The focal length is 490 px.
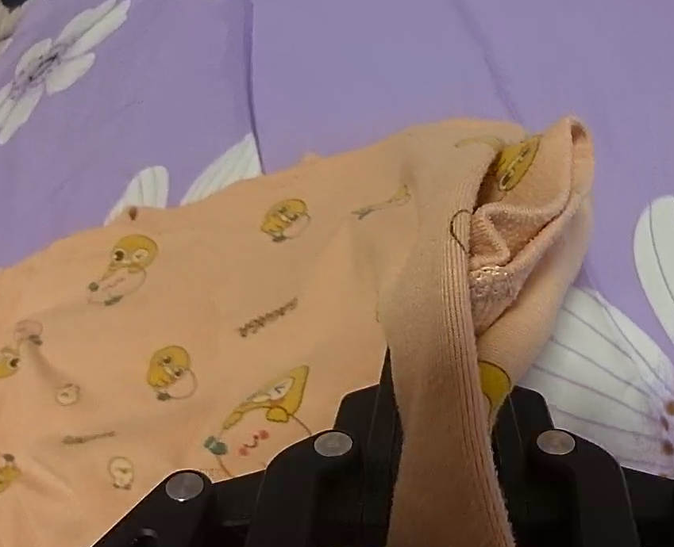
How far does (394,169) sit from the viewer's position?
0.210m

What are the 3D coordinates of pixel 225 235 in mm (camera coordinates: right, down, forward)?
(-56, -18, 238)

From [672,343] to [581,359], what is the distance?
0.128 feet

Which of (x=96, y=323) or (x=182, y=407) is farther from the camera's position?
(x=96, y=323)

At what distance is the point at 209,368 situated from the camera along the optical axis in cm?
19.7

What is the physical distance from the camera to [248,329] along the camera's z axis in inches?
7.98

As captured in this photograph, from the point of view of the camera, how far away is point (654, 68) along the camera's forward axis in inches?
8.94

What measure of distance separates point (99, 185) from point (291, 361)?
0.732 feet

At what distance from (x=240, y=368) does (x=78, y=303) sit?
0.376 ft

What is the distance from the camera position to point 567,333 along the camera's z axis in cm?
17.2

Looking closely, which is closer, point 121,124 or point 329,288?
point 329,288

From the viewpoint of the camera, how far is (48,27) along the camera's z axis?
0.566 m

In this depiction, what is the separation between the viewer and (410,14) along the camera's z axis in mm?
314

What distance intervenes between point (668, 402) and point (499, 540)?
0.417ft

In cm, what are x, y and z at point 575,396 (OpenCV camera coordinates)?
(8.4, 4.7, 15.9)

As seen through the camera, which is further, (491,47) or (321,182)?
(491,47)

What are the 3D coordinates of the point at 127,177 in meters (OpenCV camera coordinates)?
(-0.146, -0.061, 0.311)

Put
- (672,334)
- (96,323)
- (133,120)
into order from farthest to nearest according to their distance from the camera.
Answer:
1. (133,120)
2. (96,323)
3. (672,334)

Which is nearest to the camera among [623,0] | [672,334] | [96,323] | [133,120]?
[672,334]

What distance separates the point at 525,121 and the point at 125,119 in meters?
0.300

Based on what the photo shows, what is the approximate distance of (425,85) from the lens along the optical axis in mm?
270

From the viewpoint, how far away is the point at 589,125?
0.221 meters

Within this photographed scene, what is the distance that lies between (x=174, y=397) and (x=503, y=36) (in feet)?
0.915
